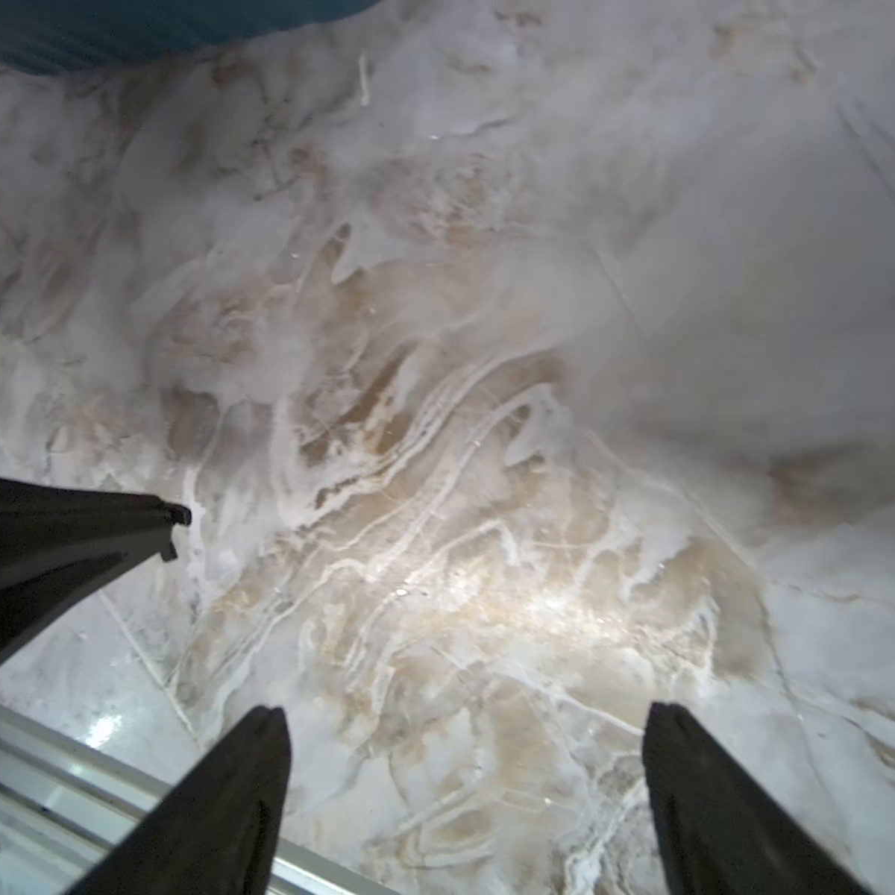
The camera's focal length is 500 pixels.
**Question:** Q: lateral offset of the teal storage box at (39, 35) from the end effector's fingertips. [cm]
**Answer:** Probably 16.5 cm to the left.

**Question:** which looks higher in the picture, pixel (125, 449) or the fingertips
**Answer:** In the picture, pixel (125, 449) appears higher than the fingertips.

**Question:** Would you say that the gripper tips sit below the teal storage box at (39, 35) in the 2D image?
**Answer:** Yes.

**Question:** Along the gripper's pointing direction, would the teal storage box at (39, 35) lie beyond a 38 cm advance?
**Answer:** no

